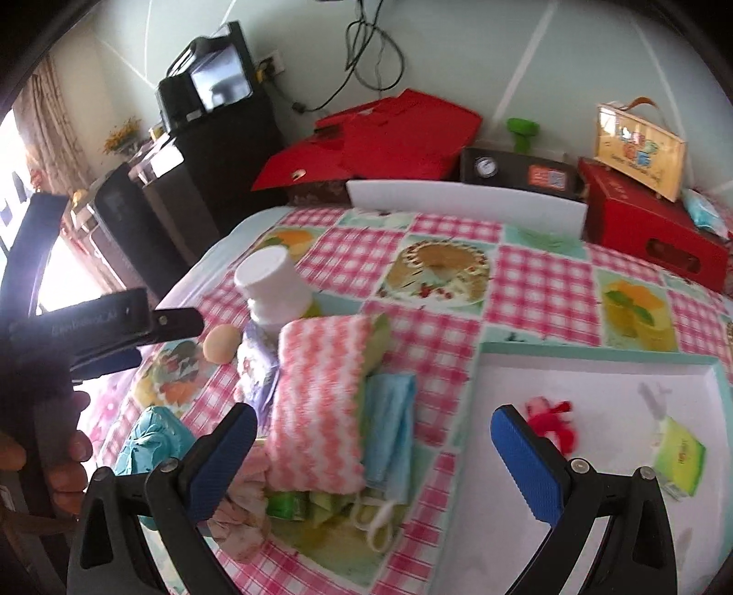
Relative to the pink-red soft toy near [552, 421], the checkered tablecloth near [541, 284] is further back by 11cm.
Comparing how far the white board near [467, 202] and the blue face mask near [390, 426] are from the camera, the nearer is the blue face mask.
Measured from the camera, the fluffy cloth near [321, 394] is 16cm away.
